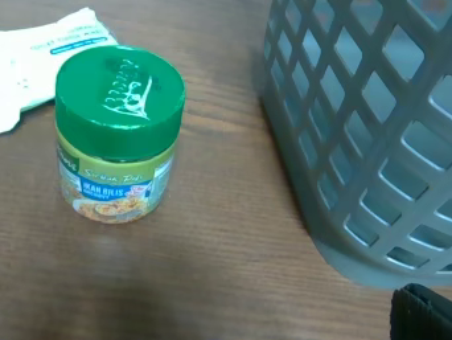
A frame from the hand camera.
Looking at this photo, which side of the white packet @ (16, 58) holds the green-lidded jar, right or left? right
Which way would a fan aimed from the white packet @ (16, 58) at the green-lidded jar push the air, left or right as seen by the camera? right
